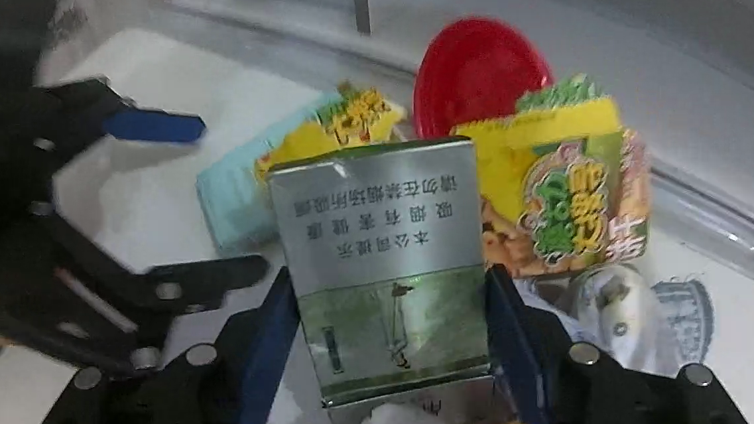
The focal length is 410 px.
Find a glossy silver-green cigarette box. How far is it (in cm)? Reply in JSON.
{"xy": [382, 254], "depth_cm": 10.9}
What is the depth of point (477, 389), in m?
0.109
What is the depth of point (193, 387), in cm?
6.3
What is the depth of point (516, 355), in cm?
8.3
